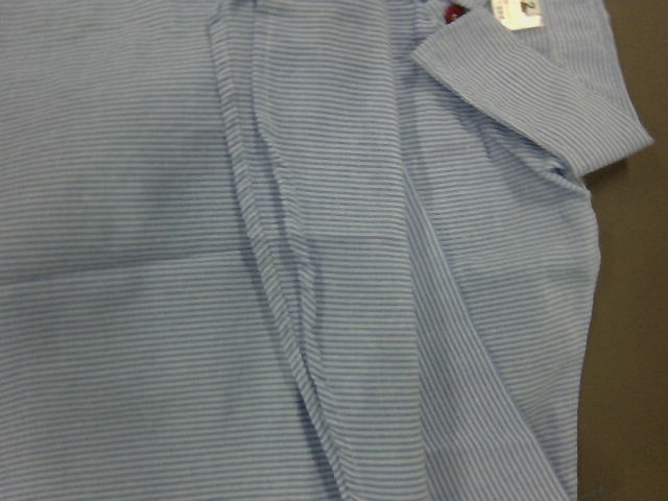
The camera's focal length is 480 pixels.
Estimate the distance from the camera to the surface at (400, 301). Measure in centimeters. Number only.
20.6
How far would I have to move to get from the surface at (272, 260) to the surface at (642, 154) in a straight line (centimeters)? Number only.
19.7
What's the camera's distance to the surface at (642, 154) (centimeters)? Number only.
24.8
Can you tell how far the surface at (461, 108) is from the camera (centimeters)? Number only.
23.8
